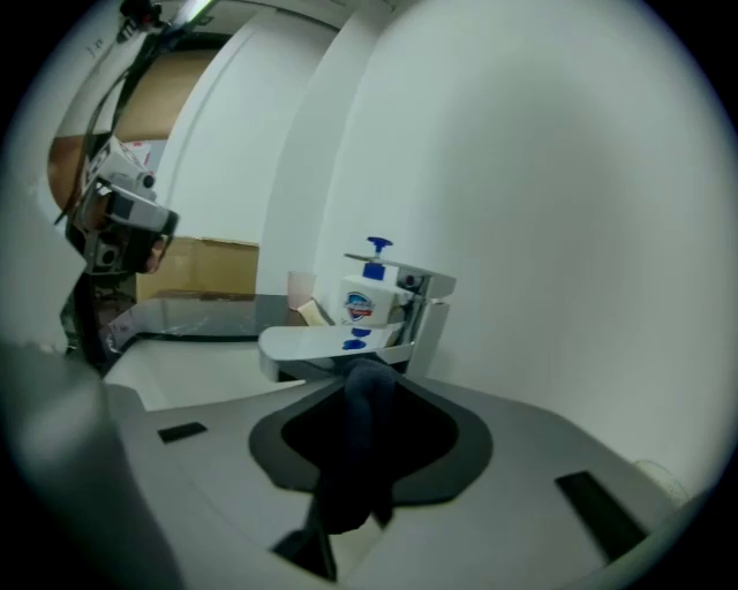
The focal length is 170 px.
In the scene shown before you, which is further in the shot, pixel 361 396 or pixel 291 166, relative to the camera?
pixel 291 166

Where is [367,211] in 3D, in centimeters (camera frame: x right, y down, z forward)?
(-0.7, -18.3, 37.8)

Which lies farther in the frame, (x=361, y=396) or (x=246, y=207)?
(x=246, y=207)

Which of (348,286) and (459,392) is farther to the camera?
(348,286)

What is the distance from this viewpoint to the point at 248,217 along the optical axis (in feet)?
2.384

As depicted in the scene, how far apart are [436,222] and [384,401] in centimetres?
22.9

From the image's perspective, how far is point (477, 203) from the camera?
17.8 centimetres

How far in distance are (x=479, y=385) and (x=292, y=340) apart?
19.7 centimetres

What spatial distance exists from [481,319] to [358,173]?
47.0cm

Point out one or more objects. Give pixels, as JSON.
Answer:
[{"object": "dark cloth", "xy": [354, 433]}]

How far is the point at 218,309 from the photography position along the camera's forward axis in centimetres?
33.9

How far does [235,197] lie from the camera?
0.670 metres

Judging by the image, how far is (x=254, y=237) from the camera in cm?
76.4

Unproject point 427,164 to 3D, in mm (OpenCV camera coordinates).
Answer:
(93, -209, 241)

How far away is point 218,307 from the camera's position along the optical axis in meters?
0.350

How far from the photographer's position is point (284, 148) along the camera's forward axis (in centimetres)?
47.2

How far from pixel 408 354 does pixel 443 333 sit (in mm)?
92

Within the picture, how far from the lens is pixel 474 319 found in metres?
0.179
